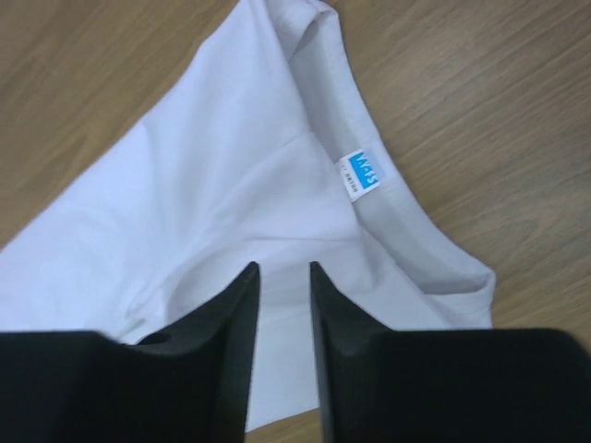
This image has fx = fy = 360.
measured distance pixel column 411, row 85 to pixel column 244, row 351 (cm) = 16.7
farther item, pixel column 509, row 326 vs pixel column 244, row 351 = pixel column 509, row 326
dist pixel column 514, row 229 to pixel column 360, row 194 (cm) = 8.6
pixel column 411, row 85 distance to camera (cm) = 20.1
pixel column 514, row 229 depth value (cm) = 19.8
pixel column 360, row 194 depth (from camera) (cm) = 21.4
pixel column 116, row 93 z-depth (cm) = 25.9
